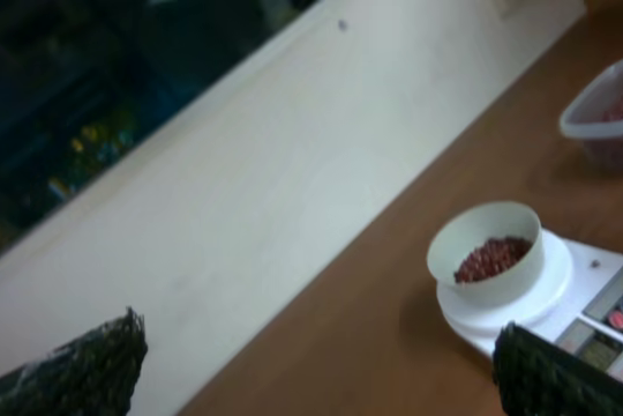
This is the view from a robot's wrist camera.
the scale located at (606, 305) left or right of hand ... Right
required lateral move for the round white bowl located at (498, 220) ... Right
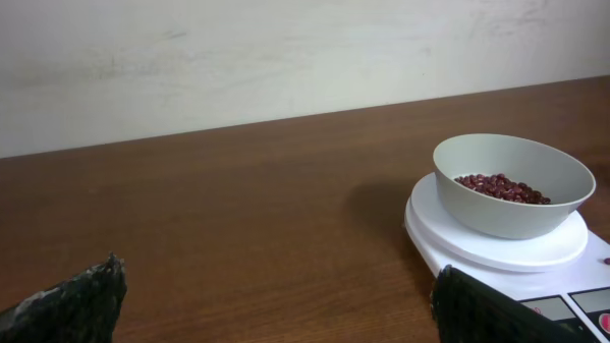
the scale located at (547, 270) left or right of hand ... Right
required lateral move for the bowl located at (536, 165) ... Right
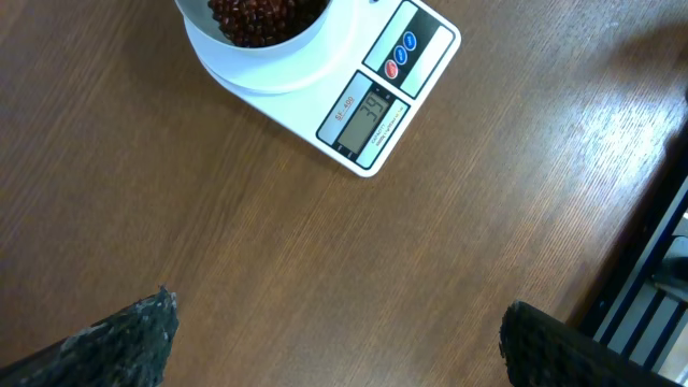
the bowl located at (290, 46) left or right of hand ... Left
